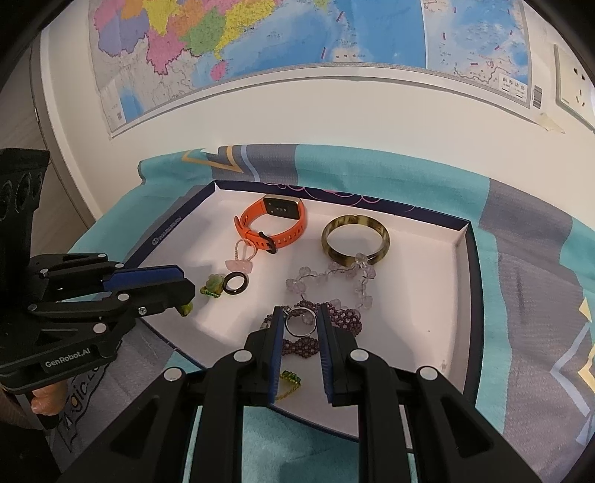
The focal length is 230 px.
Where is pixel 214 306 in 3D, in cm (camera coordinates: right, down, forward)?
(-7.0, 4.0, 17.5)

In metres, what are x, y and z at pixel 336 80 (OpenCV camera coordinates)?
(0.045, -0.207, 0.206)

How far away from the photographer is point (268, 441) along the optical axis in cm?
10.3

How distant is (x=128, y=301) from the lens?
0.311ft

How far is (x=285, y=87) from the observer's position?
23.4 cm

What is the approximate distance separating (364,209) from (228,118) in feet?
0.85

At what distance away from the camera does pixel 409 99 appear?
186 millimetres

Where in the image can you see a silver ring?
(298, 323)

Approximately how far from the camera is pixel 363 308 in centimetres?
15.8

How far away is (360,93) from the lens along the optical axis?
0.21 meters

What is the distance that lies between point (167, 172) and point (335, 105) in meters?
0.37

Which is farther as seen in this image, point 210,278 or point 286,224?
point 286,224

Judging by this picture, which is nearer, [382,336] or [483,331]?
[483,331]

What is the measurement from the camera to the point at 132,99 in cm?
31.8

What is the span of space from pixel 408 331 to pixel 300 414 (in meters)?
0.09

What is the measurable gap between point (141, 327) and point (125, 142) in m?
0.57

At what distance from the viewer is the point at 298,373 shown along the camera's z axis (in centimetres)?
13.2

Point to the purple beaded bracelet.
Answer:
(346,320)

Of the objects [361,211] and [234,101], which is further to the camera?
[234,101]
